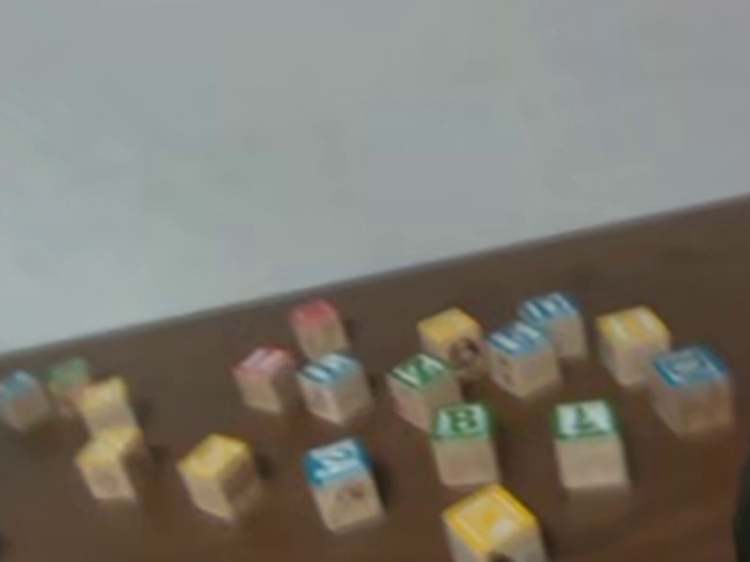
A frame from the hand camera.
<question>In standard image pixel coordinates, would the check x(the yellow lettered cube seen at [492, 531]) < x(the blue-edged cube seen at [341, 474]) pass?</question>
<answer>no</answer>
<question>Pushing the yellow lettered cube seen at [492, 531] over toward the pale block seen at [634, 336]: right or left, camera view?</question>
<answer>right</answer>
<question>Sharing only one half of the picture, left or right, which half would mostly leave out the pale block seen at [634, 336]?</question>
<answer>left</answer>
